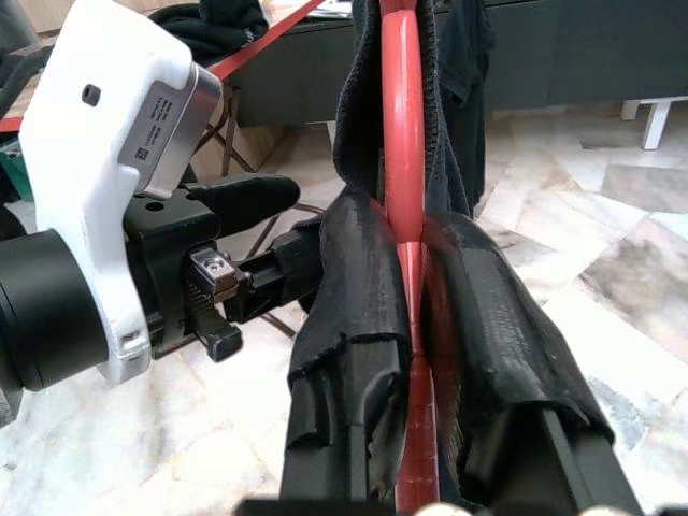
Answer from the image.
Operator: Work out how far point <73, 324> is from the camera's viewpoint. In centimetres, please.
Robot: 12.0 centimeters
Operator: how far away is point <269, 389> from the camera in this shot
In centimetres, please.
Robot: 102.8 centimeters
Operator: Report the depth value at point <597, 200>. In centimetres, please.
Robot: 130.8 centimeters
